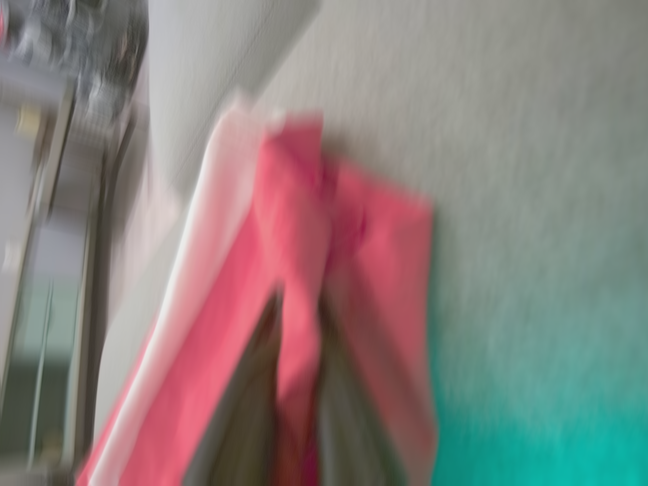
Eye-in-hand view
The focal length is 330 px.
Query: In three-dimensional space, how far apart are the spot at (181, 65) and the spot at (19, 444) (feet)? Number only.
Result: 6.7
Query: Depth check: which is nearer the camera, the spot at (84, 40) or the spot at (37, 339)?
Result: spot at (37, 339)
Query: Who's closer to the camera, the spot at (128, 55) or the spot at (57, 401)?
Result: spot at (57, 401)
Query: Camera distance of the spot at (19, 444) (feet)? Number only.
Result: 4.5
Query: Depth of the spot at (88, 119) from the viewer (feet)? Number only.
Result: 8.9
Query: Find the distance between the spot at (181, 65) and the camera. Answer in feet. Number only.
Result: 1.3
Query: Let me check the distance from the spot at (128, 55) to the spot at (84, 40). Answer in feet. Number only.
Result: 1.3
